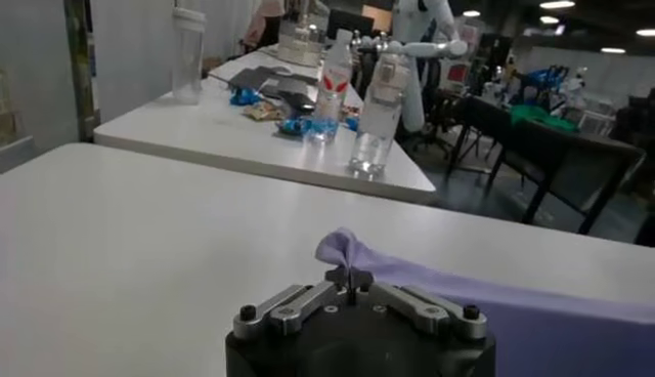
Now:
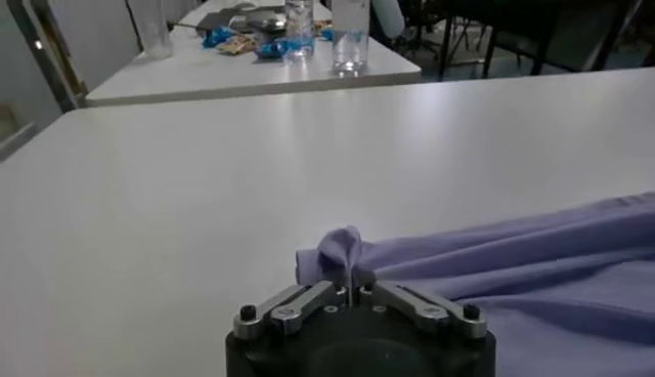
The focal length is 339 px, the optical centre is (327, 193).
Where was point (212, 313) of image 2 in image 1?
out of view
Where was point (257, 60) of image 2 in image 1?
[277, 133]
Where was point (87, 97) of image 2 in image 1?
[97, 130]
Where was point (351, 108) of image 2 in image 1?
[358, 218]
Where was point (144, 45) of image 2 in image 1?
[174, 84]
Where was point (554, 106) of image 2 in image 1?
[564, 271]
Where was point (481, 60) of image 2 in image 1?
[487, 171]
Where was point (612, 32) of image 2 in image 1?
[612, 182]
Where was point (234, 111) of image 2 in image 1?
[239, 188]
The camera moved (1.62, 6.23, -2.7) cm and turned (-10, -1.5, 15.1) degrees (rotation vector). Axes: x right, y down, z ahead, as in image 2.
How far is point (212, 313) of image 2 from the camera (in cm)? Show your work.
Same point in image 1: out of view, so can't triangulate
Depth by eye: about 21.3 cm
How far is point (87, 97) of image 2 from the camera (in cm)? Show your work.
Same point in image 1: (97, 130)
Lens distortion: small
Without the rotation = (97, 130) rotated by (10, 1.5, -15.1) degrees = (86, 132)
Shift in y = 132 - 97 = 35 px
Pixels from centre = 132 - 193 = -61 px
Depth = (focal length * move down - pixels from centre * move ahead) / shift = (339 * 6.23 - (-61) * (-2.7)) / 35 = (2111.97 - 164.7) / 35 = 1947.27 / 35 = 55.6 cm
